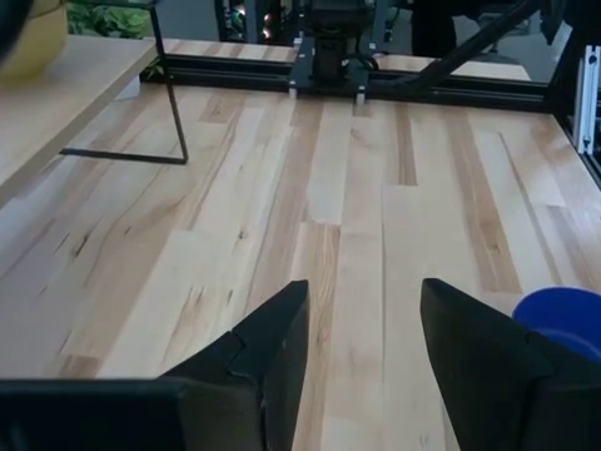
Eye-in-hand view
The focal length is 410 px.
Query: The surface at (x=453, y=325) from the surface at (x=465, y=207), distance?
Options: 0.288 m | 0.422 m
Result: 0.422 m
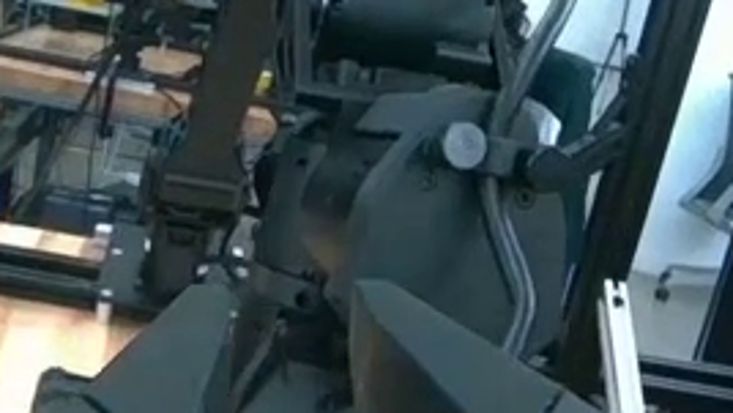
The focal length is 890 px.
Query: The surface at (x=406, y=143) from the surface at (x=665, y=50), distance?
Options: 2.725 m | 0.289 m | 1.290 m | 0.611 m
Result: 0.611 m
